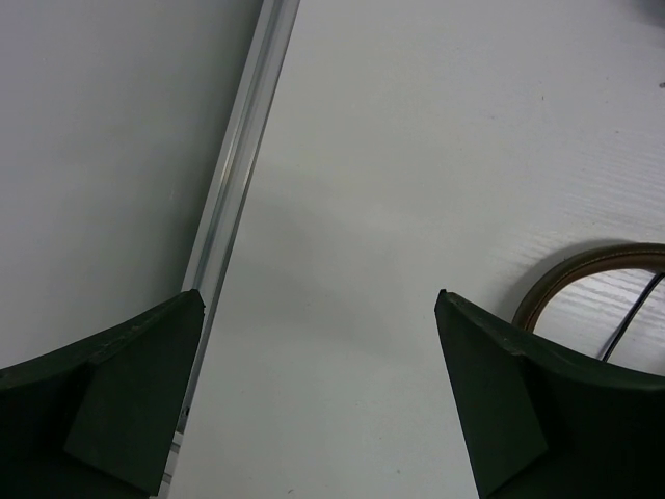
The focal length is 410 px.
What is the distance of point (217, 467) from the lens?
325 millimetres

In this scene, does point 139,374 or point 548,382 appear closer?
point 548,382

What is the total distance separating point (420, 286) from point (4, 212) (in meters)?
0.276

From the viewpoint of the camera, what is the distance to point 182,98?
34.8cm

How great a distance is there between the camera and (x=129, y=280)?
35.5 cm

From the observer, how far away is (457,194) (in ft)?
0.912

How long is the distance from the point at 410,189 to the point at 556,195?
3.70 inches

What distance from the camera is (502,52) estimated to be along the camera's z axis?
27.0cm

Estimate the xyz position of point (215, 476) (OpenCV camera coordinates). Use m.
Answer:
(-0.097, 0.183, 0.326)

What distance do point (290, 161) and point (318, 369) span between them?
0.516 ft

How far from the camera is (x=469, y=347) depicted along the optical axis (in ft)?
0.375

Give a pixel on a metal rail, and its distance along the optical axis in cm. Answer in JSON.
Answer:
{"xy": [234, 177], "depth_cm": 32.7}

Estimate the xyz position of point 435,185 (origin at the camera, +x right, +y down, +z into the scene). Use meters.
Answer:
(0.069, -0.045, 0.282)

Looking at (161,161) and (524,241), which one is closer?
(524,241)

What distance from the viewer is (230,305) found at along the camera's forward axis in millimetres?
321

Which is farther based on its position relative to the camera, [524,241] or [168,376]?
[524,241]

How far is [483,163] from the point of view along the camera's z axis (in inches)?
10.78

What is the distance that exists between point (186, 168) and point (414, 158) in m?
0.206
